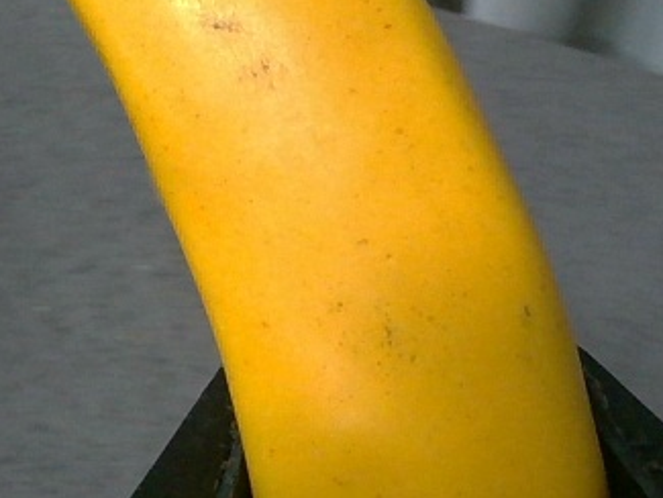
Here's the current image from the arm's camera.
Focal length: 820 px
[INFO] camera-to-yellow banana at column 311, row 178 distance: 7.2 cm
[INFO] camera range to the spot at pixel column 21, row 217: 34.3 cm
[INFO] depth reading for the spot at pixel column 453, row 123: 7.7 cm
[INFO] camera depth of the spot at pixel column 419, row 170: 7.4 cm
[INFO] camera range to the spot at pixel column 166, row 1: 7.6 cm
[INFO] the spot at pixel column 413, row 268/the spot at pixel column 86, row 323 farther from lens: the spot at pixel column 86, row 323
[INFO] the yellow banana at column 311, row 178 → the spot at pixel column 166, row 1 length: 2.2 cm
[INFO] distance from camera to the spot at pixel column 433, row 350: 7.1 cm
